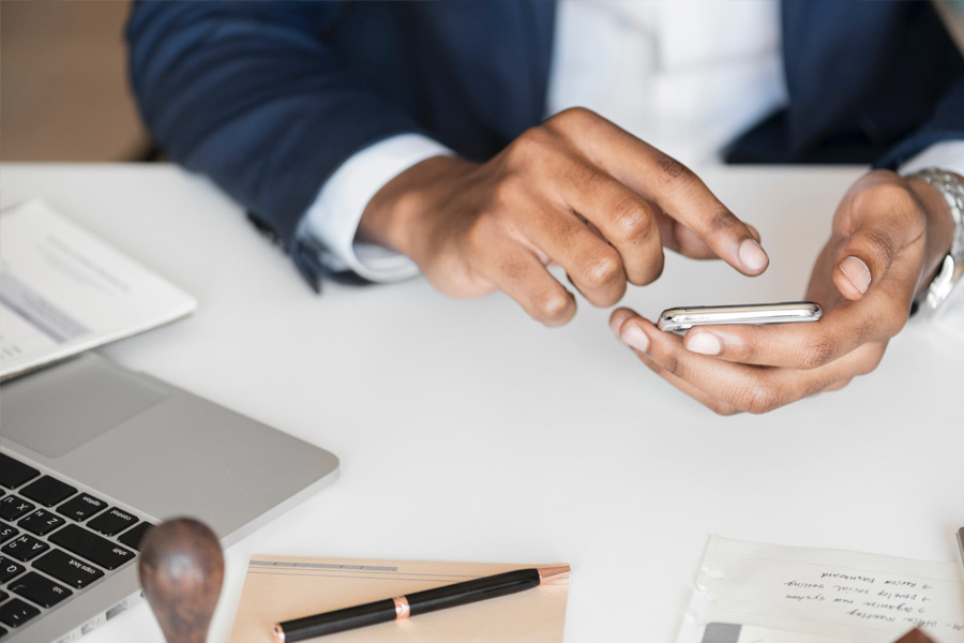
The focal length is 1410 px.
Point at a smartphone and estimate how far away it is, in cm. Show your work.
Pixel: (738, 314)
Endpoints: (659, 320), (819, 310)
Span in the image = √((819 - 659)² + (320 - 310)²) = 160 px
Real span ≈ 6.3 cm
Distance = focal length · real span / span in the image = 1410 · 6.3 / 160 = 55.5 cm
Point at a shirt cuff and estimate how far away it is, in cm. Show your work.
Pixel: (354, 202)
Endpoints: (333, 271), (398, 134)
Span in the image = √((398 - 333)² + (271 - 134)²) = 152 px
Real span ≈ 7.8 cm
Distance = focal length · real span / span in the image = 1410 · 7.8 / 152 = 72.4 cm
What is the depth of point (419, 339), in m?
0.664
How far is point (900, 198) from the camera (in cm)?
61.8
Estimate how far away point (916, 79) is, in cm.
89.6
